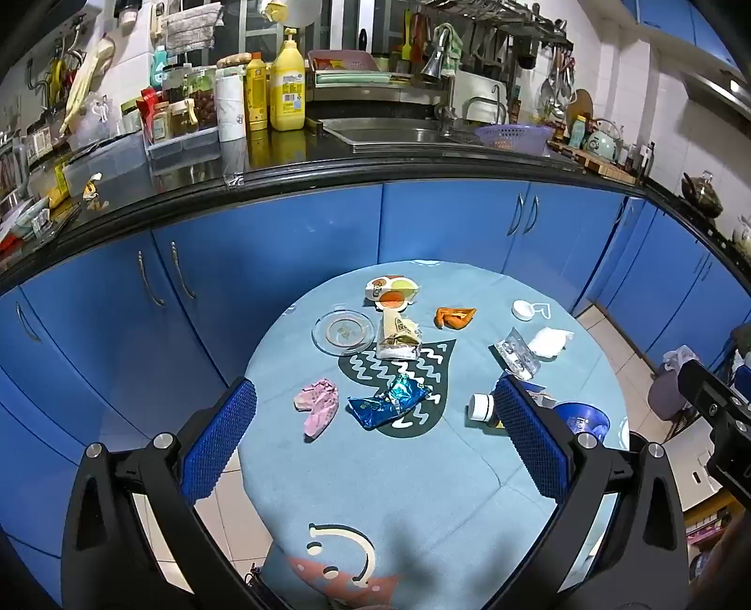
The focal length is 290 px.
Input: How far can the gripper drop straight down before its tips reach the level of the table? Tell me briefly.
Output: The tool tip's height over the table is 186 mm.
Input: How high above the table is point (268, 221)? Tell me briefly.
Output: Relative to the table, the height of point (268, 221) is 116 mm.
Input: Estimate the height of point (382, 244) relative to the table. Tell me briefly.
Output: Relative to the table, the height of point (382, 244) is 32 mm.
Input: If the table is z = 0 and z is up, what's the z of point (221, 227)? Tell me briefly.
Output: Measured up from the table, point (221, 227) is at 124 mm.
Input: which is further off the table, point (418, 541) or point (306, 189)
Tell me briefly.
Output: Of point (418, 541) and point (306, 189), point (306, 189) is higher.
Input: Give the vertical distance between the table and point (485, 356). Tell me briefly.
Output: Point (485, 356) is 0 mm above the table.
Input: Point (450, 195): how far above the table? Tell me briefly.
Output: Measured up from the table, point (450, 195) is at 121 mm.
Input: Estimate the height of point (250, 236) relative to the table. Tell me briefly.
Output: Relative to the table, the height of point (250, 236) is 98 mm.
